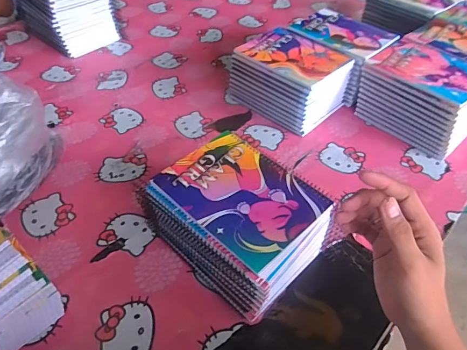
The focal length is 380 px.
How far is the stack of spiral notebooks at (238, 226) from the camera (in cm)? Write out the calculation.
Endpoints: (176, 160), (298, 275)
True span ≈ 23.3 cm
Span in pixels = √((298 - 176)² + (275 - 160)²) = 168 px
Depth = focal length · true span / span in pixels = 380 · 23.3 / 168 = 52.7 cm
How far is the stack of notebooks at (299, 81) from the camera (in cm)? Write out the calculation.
Endpoints: (231, 55), (343, 104)
True span ≈ 25.6 cm
Span in pixels = √((343 - 231)² + (104 - 55)²) = 122 px
Depth = focal length · true span / span in pixels = 380 · 25.6 / 122 = 79.7 cm
